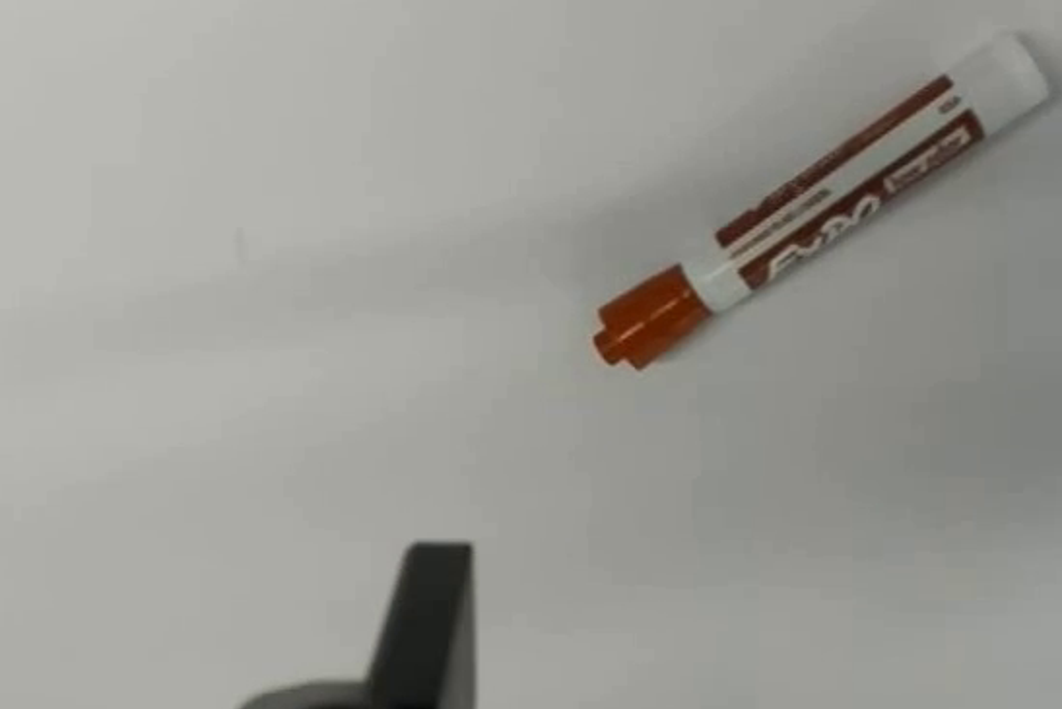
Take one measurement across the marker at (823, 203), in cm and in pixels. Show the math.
Physical size ~ 12.1 cm
Endpoints: (602, 354), (1034, 60)
Size in the image = sqrt((1034 - 602)**2 + (354 - 60)**2) = 523 px
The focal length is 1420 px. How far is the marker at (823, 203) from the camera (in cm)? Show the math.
Depth = focal length * physical size / size in the image = 1420 * 12.1 / 523 = 32.9 cm
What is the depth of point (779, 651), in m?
0.395
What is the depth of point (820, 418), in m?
0.367
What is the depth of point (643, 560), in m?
0.383
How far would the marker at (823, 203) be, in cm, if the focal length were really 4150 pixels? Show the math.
Depth = focal length * physical size / size in the image = 4150 * 12.1 / 523 = 96.0 cm
